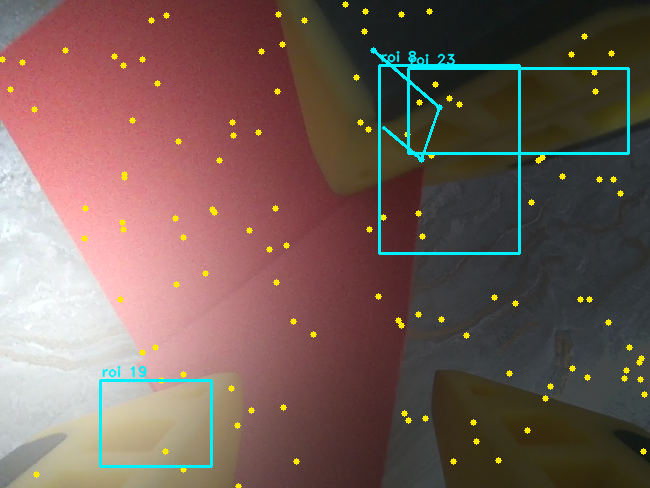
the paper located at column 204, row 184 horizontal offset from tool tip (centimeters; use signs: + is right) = -5
